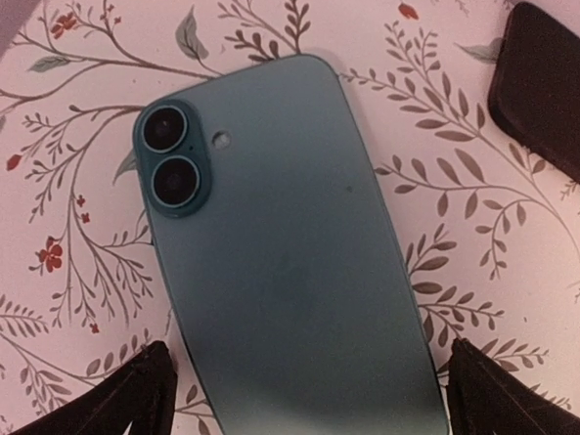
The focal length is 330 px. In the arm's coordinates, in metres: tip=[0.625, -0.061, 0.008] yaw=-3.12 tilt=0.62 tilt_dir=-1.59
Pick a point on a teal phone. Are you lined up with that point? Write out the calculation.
Teal phone: pixel (296, 312)
Going straight down, the gripper lands at: (311, 364)
Error right in the picture: about -0.004 m
Error up in the picture: about 0.017 m
Picture right, in the arm's axes = (cos(yaw), sin(yaw)) = (cos(-3.12), sin(-3.12)) = (-1.000, -0.022)
Picture up, in the arm's axes = (-sin(yaw), cos(yaw)) = (0.022, -1.000)
Move = error right * picture right + error up * picture up = -0.004 * (-1.000, -0.022) + 0.017 * (0.022, -1.000) = (0.004, -0.017) m
Goal = tip + move = (0.625, -0.061) + (0.004, -0.017) = (0.629, -0.078) m
Distance to move = sqrt(0.004^2 + (-0.017)^2) = 0.017 m
Lined up (within 0.02 m)? 0.017 < 0.02, so yes
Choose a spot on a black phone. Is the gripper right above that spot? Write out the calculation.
Black phone: pixel (557, 97)
Going straight down, the gripper lands at: (311, 364)
Error right in the picture: about 0.102 m
Error up in the picture: about 0.092 m
Picture right, in the arm's axes = (cos(yaw), sin(yaw)) = (cos(-3.12), sin(-3.12)) = (-1.000, -0.022)
Picture up, in the arm's axes = (-sin(yaw), cos(yaw)) = (0.022, -1.000)
Move = error right * picture right + error up * picture up = 0.102 * (-1.000, -0.022) + 0.092 * (0.022, -1.000) = (-0.100, -0.094) m
Goal = tip + move = (0.625, -0.061) + (-0.100, -0.094) = (0.525, -0.155) m
Distance to move = sqrt((-0.100)^2 + (-0.094)^2) = 0.137 m
Lined up (within 0.02 m)? 0.137 >= 0.02, so no
